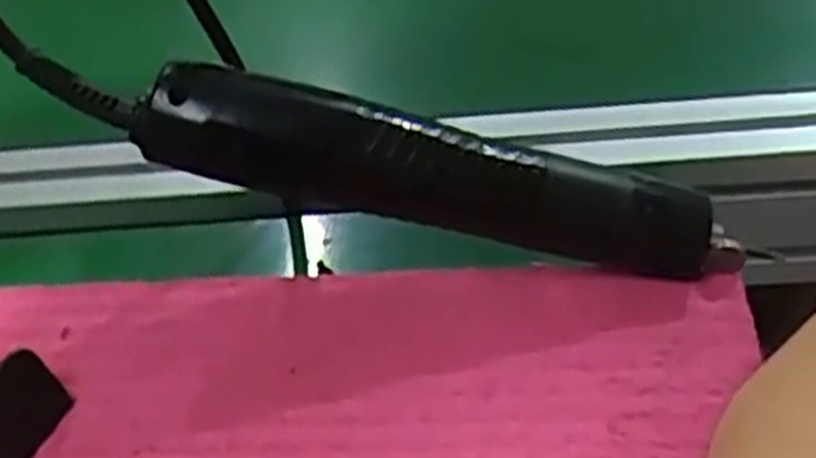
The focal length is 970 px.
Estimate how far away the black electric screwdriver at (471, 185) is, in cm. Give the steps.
Edge pixels: (146, 99), (736, 256)
True size across the line of sight ≈ 20.8 cm
Apparent size = √((736 − 146)² + (256 − 99)²) = 611 px
Distance = focal length × true size / apparent size = 970 × 20.8 / 611 = 33.0 cm
